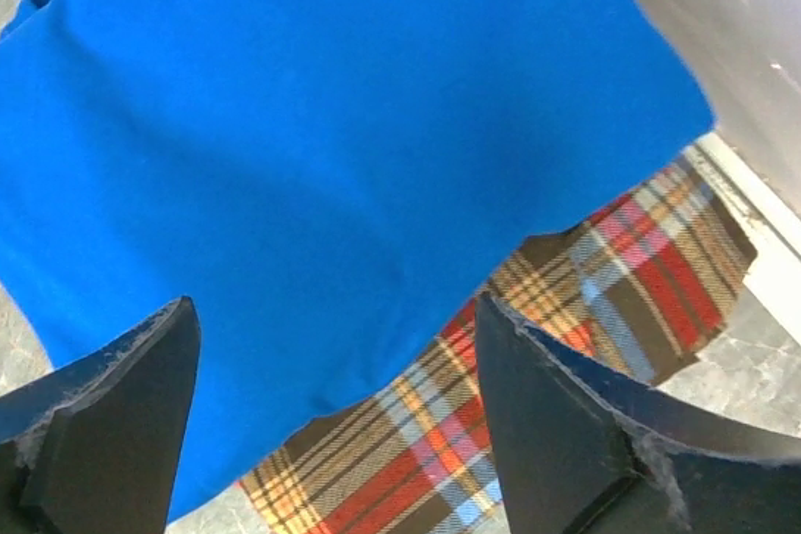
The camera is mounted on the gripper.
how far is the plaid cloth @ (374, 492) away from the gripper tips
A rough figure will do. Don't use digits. five inches
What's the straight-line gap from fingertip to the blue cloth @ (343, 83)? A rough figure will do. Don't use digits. four inches
